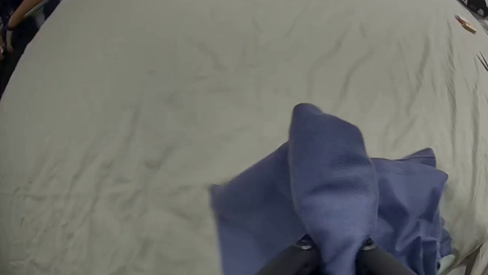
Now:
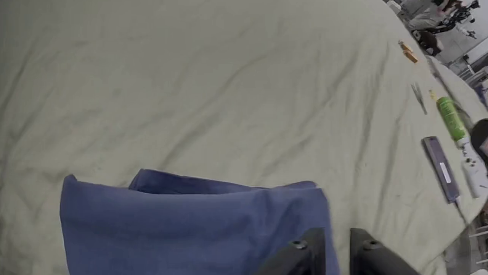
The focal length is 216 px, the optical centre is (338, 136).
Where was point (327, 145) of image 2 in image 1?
[428, 120]
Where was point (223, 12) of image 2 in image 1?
[313, 27]
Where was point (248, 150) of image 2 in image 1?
[376, 133]
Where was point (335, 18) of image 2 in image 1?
[398, 9]
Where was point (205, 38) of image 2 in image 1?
[311, 52]
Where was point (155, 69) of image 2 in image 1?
[284, 85]
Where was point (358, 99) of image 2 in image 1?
[440, 79]
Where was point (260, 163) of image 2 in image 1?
[387, 141]
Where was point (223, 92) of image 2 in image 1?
[344, 93]
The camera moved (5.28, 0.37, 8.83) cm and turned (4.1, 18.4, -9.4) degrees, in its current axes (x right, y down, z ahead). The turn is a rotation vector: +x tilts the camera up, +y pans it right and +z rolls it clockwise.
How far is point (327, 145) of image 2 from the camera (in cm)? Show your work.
Same point in image 1: (428, 120)
Lens distortion: too large to triangulate
Depth by eye ≈ 30.2 cm
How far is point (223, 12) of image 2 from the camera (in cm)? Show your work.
Same point in image 1: (313, 27)
Lens distortion: too large to triangulate
Depth by eye ≈ 29.2 cm
